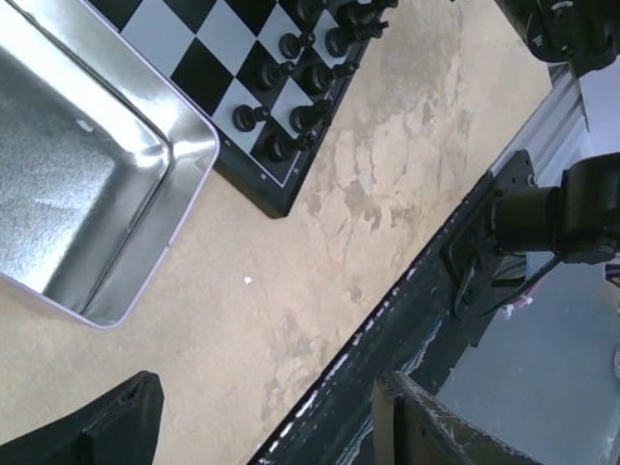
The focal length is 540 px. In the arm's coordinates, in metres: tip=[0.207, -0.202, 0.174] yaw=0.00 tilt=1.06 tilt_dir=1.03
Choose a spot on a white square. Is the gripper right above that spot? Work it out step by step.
White square: at (225, 35)
Going straight down, the gripper lands at: (60, 346)
Offset right in the picture ≈ 0.081 m
Offset up in the picture ≈ 0.176 m
Picture right, in the arm's axes = (cos(yaw), sin(yaw)) = (cos(0.00), sin(0.00)) = (1.000, 0.000)
Picture up, in the arm's axes = (-sin(yaw), cos(yaw)) = (0.000, 1.000)
Move = offset right × picture right + offset up × picture up = 0.081 × (1.000, 0.000) + 0.176 × (0.000, 1.000) = (0.081, 0.176) m
Target = tip + move = (0.207, -0.202) + (0.081, 0.176) = (0.288, -0.026) m
Length of the move = √(0.081² + 0.176²) = 0.194 m
Lined up (within 0.02 m)? 0.194 ≥ 0.02, so no
